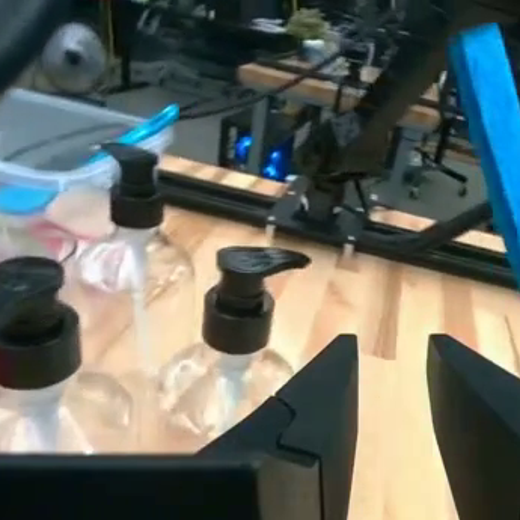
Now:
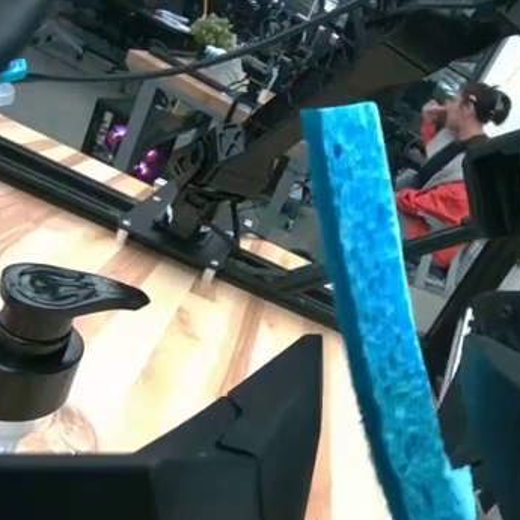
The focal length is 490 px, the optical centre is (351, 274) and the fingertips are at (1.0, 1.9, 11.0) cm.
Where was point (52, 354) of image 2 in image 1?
[255, 308]
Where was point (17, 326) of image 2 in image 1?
[231, 288]
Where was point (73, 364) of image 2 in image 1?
[269, 313]
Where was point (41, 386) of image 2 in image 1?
[253, 328]
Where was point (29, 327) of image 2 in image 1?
[239, 288]
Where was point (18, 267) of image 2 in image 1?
[224, 249]
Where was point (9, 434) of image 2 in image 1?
[239, 365]
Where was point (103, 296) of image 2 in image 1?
[279, 261]
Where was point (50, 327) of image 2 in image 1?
[251, 286]
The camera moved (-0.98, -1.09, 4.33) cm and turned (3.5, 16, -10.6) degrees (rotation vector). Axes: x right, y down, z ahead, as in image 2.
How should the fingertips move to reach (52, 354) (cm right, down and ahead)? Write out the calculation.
In image 1: (255, 308)
Lens distortion: small
Corrected for the turn = (255, 308) rotated by (-3.5, -16, 10.6) degrees = (92, 309)
Parallax in y = 309 − 354 = -45 px
Pixels from centre = 309 − 274 = 35 px
Depth = (focal length × move down − pixels from centre × move ahead) / parallax = (490 × (-1.09) − 35 × 4.33) / (-45) = (-534.1 − 151.55) / (-45) = -685.65 / (-45) = 15.2 cm
Right of the camera = (x − centre x) × depth / focal length = (52 − 351) × 15.2 / 490 = -9.3 cm
Down from the camera = (y − centre y) × depth / focal length = (354 − 274) × 15.2 / 490 = 2.5 cm
Offset = (right, down, depth) − fingertips = (-9.3, 2.5, 15.2) − (1.0, 1.9, 11.0) = (-10.3, 0.6, 4.2) cm
Between the fingers? no
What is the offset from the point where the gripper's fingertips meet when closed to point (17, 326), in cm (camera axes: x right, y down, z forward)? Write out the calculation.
In image 1: (231, 288)
Lens distortion: too large to triangulate
Depth ≈ 13.5 cm
Right of the camera = (x − centre x) × depth / focal length = (17 − 351) × 13.5 / 490 = -9.2 cm
Down from the camera = (y − centre y) × depth / focal length = (326 − 274) × 13.5 / 490 = 1.4 cm
Offset = (right, down, depth) − fingertips = (-9.2, 1.4, 13.5) − (1.0, 1.9, 11.0) = (-10.2, -0.5, 2.5) cm
Between the fingers? no
